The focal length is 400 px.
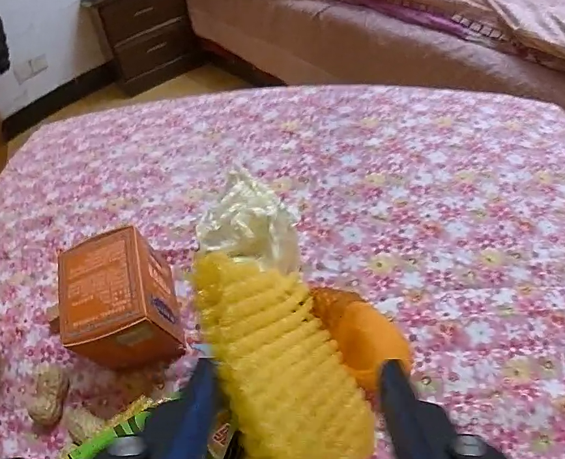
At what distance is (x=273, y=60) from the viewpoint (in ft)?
4.20

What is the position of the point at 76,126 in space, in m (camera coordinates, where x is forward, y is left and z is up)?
(0.384, 0.221, 0.113)

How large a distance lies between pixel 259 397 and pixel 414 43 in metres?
0.86

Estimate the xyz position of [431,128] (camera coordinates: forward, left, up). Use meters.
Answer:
(0.285, -0.112, 0.078)

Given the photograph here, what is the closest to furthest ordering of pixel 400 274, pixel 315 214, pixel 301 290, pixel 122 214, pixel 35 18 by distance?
pixel 301 290 < pixel 400 274 < pixel 315 214 < pixel 122 214 < pixel 35 18

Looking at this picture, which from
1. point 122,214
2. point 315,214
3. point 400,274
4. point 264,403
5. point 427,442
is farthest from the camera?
point 122,214

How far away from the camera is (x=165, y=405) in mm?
87

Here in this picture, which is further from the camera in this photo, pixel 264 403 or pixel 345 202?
pixel 345 202

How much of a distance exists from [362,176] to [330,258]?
7.2cm

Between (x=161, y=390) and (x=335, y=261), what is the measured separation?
10.9 cm

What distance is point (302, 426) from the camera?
10.2 centimetres

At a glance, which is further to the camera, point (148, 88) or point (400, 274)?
point (148, 88)

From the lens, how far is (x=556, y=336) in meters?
0.16

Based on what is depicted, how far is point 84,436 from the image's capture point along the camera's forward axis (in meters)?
0.15

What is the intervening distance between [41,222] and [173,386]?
0.630 feet

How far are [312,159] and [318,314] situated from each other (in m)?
0.14

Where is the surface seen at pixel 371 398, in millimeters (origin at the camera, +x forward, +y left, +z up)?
(147, -35, -66)

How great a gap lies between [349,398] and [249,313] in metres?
0.04

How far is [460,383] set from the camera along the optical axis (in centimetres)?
15.3

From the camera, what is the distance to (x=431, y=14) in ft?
2.47

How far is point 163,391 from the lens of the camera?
0.17 meters

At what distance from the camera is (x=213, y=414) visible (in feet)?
0.32

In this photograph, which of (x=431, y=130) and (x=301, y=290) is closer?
(x=301, y=290)
